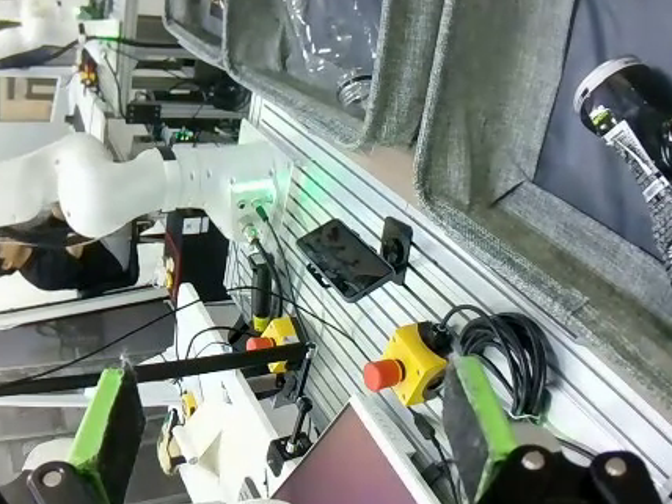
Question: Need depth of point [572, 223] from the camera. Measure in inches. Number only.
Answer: 14.7

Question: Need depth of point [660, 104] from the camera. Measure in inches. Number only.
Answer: 10.9

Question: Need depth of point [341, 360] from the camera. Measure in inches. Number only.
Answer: 35.7

